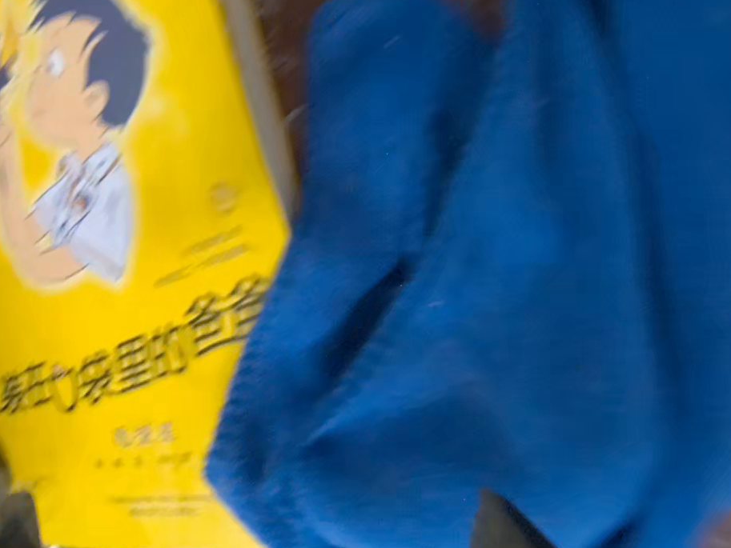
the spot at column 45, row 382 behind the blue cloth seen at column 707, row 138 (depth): 5 cm.
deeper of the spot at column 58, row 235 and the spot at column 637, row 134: The spot at column 58, row 235.
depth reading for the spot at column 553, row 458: 15 cm.
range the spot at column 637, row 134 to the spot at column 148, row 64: 13 cm.
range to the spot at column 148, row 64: 14 cm.
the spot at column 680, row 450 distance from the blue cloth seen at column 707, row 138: 7 cm.
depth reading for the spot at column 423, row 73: 15 cm.
